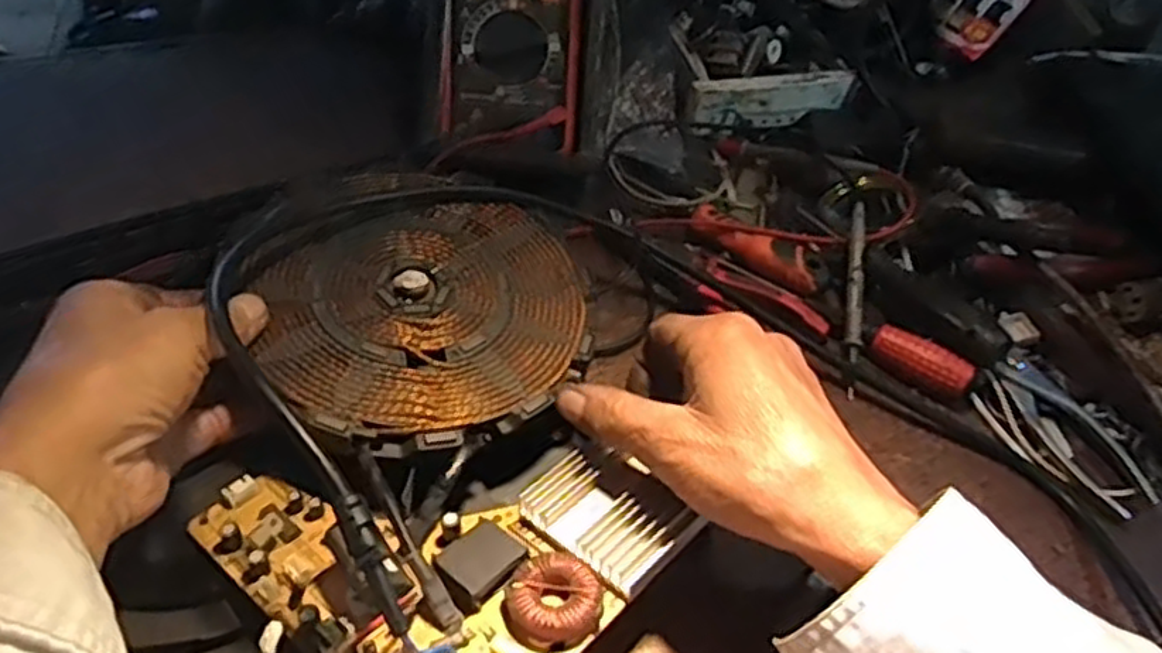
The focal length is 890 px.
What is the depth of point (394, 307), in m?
0.424
